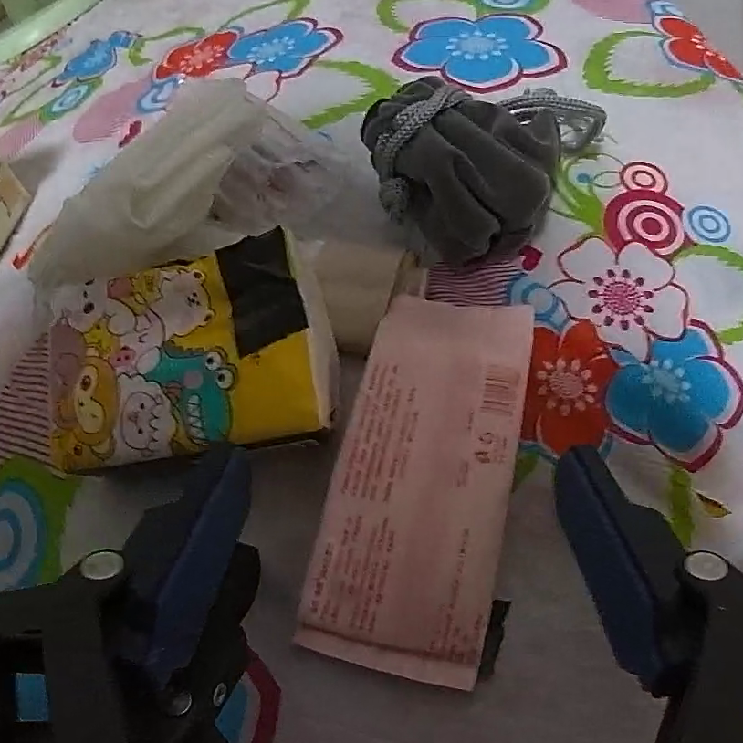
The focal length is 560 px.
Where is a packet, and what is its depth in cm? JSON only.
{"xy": [422, 488], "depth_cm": 11.7}
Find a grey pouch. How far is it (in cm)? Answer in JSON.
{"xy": [463, 178], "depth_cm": 15.0}
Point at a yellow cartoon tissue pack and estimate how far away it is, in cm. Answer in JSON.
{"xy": [175, 365], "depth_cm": 12.4}
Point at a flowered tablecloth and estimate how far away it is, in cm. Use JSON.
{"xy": [727, 251], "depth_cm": 15.5}
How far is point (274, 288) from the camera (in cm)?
12.9
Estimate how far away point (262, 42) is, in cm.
29.3
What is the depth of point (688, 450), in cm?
12.1
